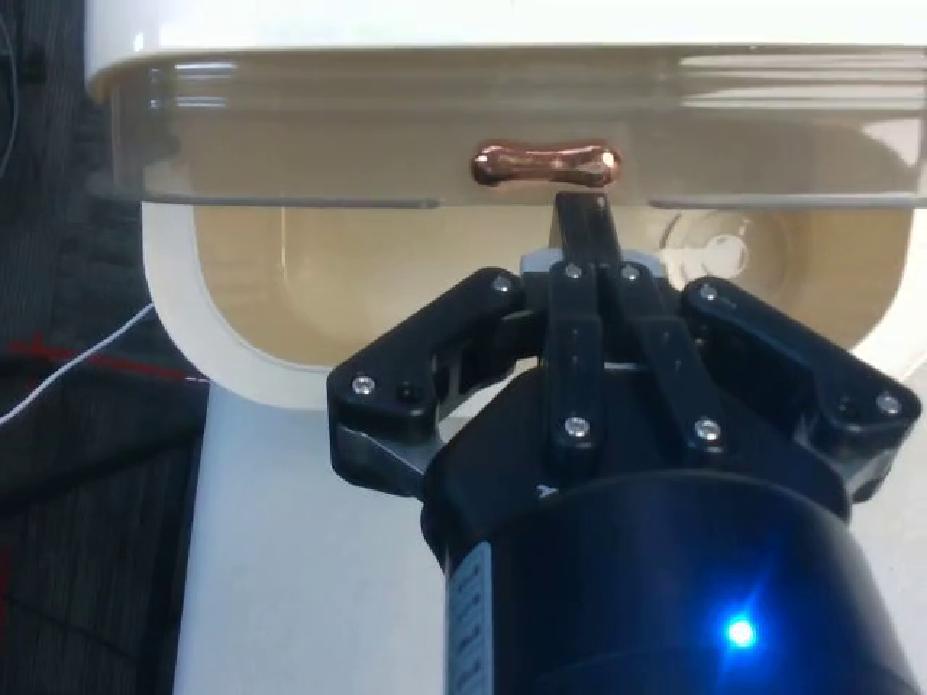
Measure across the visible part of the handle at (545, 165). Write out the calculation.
Actual size ≈ 1.0 cm
Edges: (545, 145), (545, 181)
Size in pixels = 181 - 145 = 36 px
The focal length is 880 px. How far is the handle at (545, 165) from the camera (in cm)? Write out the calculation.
Distance = focal length · actual size / size in pixels = 880 · 1.0 / 36 = 24.4 cm
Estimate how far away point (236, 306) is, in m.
0.426
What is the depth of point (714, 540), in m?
0.119
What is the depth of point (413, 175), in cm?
27.2
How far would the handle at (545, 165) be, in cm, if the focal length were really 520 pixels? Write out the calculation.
Distance = focal length · actual size / size in pixels = 520 · 1.0 / 36 = 14.4 cm
